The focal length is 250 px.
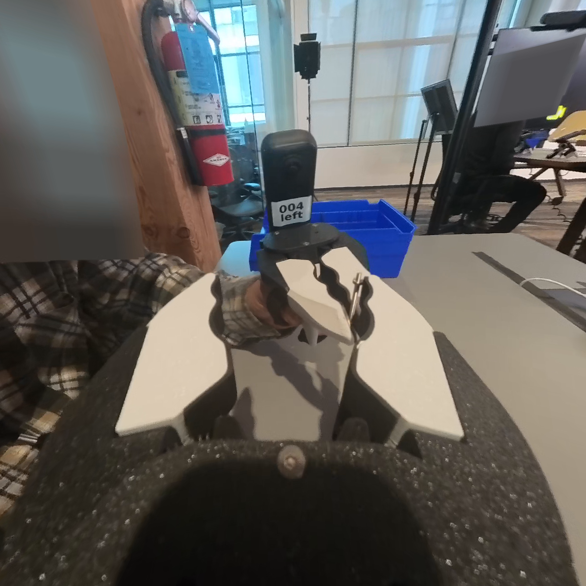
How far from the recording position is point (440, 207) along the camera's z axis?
1145mm

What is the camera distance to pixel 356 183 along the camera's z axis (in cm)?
477.3

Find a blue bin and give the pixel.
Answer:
(364, 234)

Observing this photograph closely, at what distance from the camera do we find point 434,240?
626mm

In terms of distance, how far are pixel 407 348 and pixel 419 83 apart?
18.364 feet

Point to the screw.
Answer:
(355, 298)

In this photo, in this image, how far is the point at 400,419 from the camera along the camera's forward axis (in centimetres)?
6.1

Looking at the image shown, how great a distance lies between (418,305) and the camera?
0.40m

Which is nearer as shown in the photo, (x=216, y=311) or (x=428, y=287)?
(x=216, y=311)

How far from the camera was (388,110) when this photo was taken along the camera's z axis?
422.1cm

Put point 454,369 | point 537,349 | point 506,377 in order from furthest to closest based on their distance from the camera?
1. point 537,349
2. point 506,377
3. point 454,369

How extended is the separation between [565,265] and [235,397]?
70.1 cm

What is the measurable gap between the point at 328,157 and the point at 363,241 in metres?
4.83

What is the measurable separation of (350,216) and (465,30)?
5.38m

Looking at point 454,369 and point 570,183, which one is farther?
point 570,183

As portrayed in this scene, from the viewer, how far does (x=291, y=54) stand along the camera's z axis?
3639 millimetres

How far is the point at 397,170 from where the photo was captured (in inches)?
182.18

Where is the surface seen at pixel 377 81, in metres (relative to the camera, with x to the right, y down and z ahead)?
(1.375, -3.462, 4.021)

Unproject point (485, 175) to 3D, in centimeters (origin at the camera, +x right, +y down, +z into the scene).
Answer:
(143.1, -87.0, 182.8)
